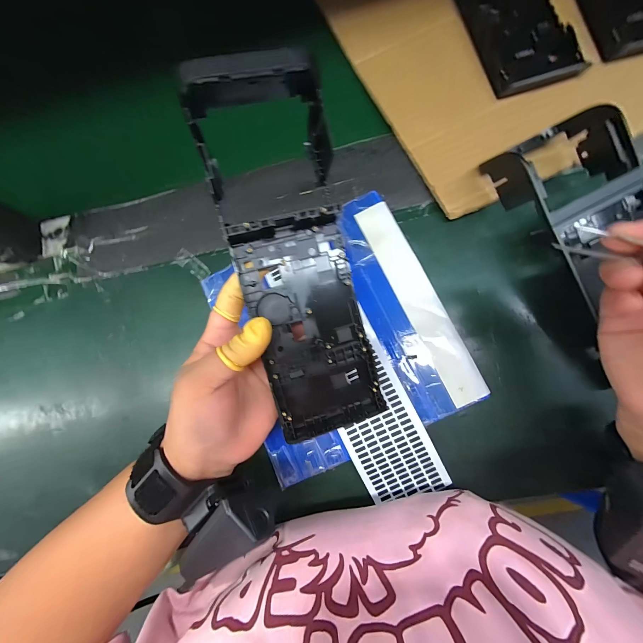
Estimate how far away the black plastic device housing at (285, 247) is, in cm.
17.7
